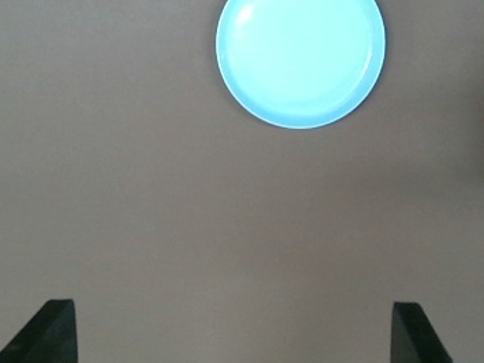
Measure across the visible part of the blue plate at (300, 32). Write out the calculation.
Real size ≈ 18.6 cm
Opposite edges: (216, 43), (385, 43)
Apparent size = 385 - 216 = 169 px
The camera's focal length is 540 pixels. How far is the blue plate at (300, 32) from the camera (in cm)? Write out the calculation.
Distance from the camera = focal length · real size / apparent size = 540 · 18.6 / 169 = 59.4 cm
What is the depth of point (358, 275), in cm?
65.2
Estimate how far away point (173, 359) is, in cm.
68.3
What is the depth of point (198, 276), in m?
0.66
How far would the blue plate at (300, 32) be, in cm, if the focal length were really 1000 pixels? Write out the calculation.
Distance from the camera = focal length · real size / apparent size = 1000 · 18.6 / 169 = 110.1 cm
